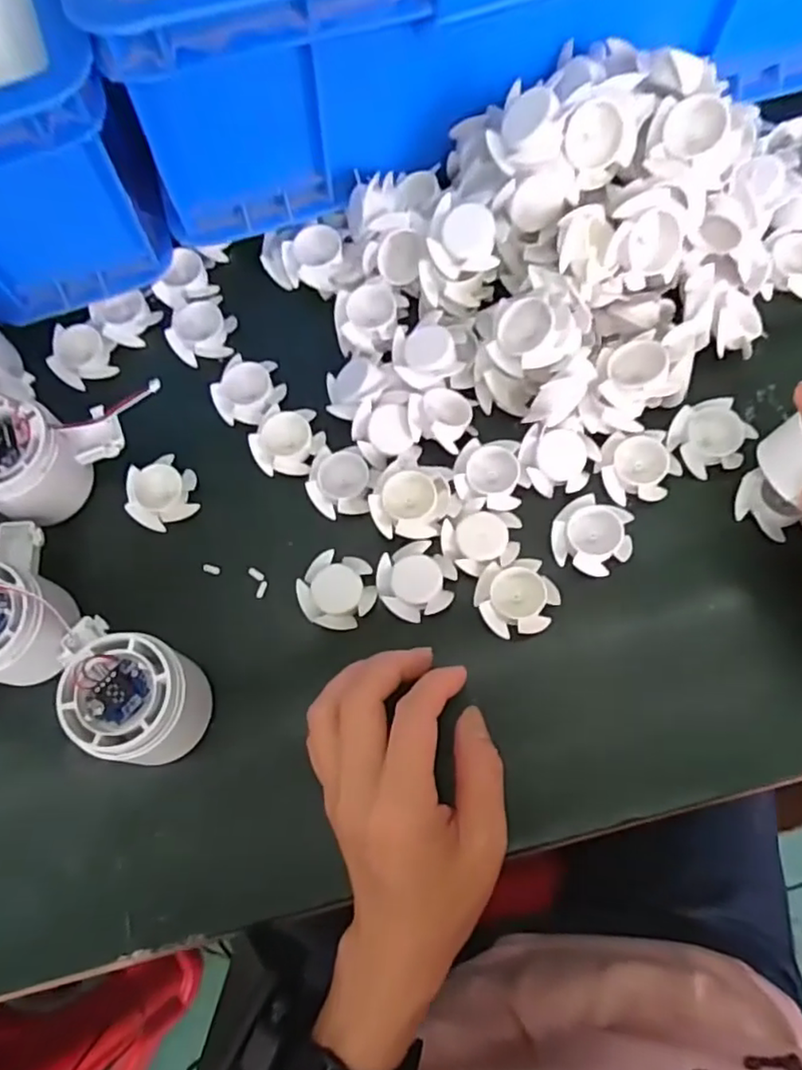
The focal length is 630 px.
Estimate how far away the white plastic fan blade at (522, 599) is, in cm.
32.8
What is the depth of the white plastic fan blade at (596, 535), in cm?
33.0
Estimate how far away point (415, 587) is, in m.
0.328
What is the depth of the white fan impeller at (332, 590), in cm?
33.7
